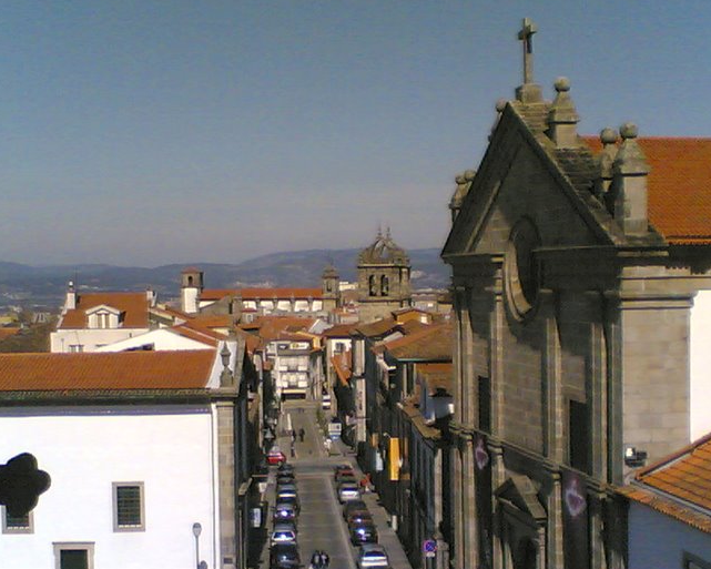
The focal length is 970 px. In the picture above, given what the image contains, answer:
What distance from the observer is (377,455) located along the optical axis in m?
62.1

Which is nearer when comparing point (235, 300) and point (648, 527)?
point (648, 527)

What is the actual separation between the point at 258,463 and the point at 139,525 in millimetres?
22486

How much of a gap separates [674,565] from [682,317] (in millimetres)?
5631

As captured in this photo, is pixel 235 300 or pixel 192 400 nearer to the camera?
pixel 192 400

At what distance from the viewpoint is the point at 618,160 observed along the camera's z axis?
22401 millimetres

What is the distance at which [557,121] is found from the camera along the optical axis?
26.1m

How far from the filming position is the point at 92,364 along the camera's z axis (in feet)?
128

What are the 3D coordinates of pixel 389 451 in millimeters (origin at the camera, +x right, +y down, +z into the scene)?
(1759, 8581, 49404)

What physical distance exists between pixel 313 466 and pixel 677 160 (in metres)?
54.1

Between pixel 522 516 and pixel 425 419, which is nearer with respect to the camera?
pixel 522 516

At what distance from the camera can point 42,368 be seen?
3902 centimetres

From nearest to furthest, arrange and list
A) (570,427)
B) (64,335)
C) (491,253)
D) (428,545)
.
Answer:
(570,427) → (491,253) → (428,545) → (64,335)

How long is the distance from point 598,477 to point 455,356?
11922mm

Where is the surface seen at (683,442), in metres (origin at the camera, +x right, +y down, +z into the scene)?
(7.38, 3.54, 21.75)

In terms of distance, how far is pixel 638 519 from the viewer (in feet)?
68.9

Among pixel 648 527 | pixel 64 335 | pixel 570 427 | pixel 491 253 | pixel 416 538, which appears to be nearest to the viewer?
pixel 648 527

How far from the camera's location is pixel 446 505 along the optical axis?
38317mm

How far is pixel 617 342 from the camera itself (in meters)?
22.0

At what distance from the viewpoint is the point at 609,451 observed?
2220 cm

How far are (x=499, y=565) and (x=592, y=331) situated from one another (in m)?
10.2

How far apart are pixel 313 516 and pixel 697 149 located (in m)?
35.6

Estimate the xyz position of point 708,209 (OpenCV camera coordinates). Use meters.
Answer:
(8.61, -1.83, 24.00)
